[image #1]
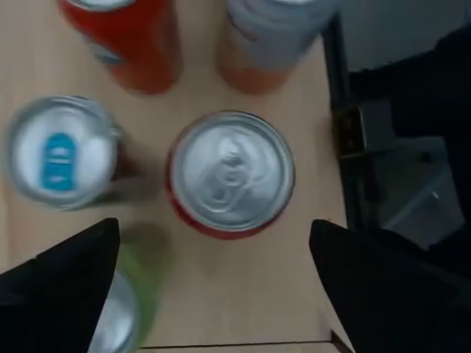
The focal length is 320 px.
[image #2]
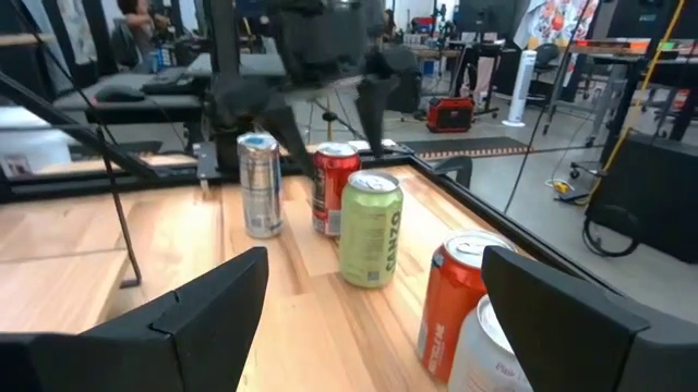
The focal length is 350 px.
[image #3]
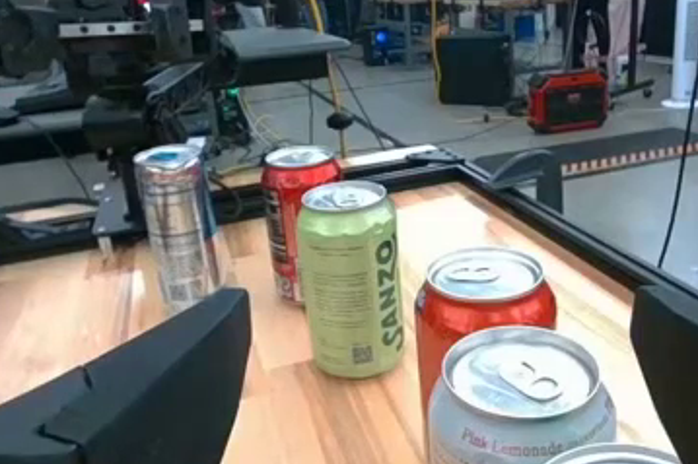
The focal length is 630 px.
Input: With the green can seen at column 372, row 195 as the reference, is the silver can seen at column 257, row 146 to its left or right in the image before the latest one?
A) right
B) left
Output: B
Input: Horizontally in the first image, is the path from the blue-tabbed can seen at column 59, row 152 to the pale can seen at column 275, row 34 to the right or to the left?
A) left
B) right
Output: B
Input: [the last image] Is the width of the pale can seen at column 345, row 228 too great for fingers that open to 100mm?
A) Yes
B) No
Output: B
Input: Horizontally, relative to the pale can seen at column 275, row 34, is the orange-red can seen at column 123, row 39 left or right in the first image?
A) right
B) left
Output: B
